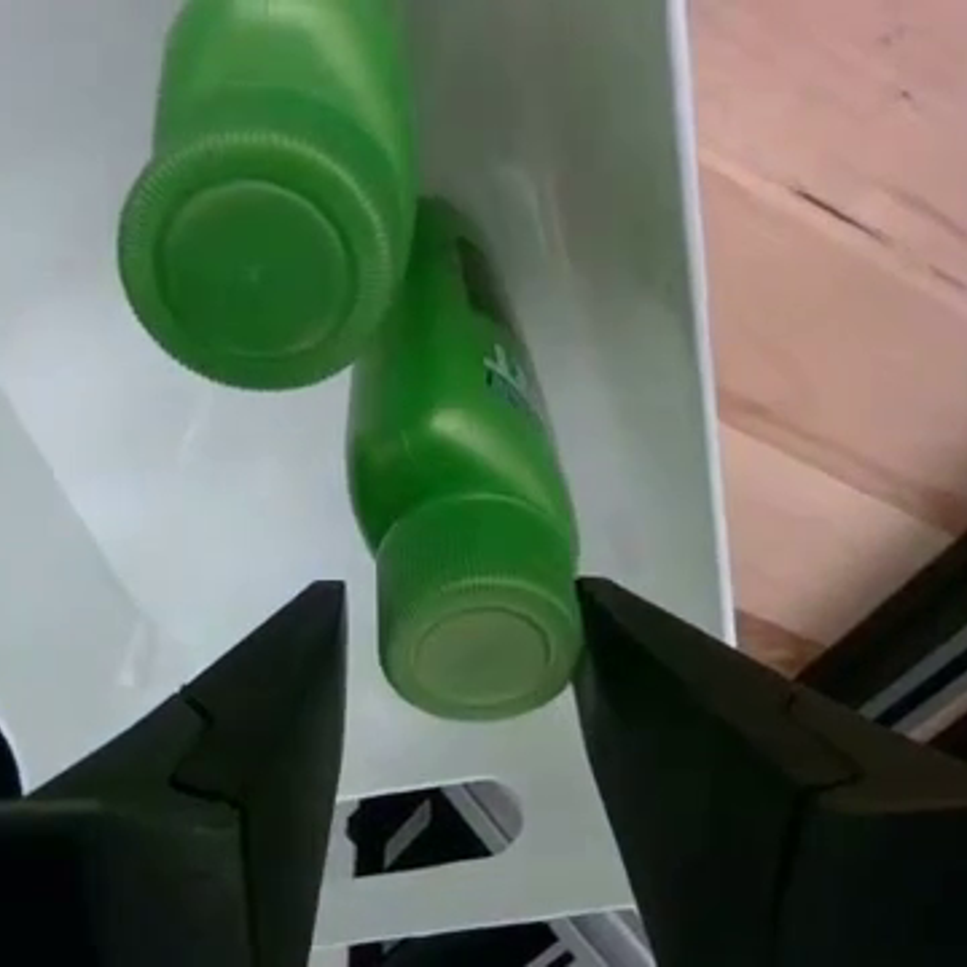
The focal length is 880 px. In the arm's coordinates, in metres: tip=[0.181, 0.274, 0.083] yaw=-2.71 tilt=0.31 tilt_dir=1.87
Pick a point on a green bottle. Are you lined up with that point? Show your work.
Green bottle: pixel (452, 484)
Going straight down, the gripper lands at: (476, 627)
Offset right in the image ≈ -0.004 m
Offset up in the image ≈ 0.022 m
Image right, in the arm's axes = (cos(yaw), sin(yaw)) = (cos(-2.71), sin(-2.71)) = (-0.908, -0.418)
Image up, in the arm's axes = (-sin(yaw), cos(yaw)) = (0.418, -0.908)
Move = offset right * image right + offset up * image up = -0.004 * (-0.908, -0.418) + 0.022 * (0.418, -0.908) = (0.013, -0.018) m
Goal = tip + move = (0.181, 0.274) + (0.013, -0.018) = (0.194, 0.256) m
Distance to move = sqrt(0.013^2 + (-0.018)^2) = 0.022 m
Lined up (within 0.02 m)? 0.022 >= 0.02, so no
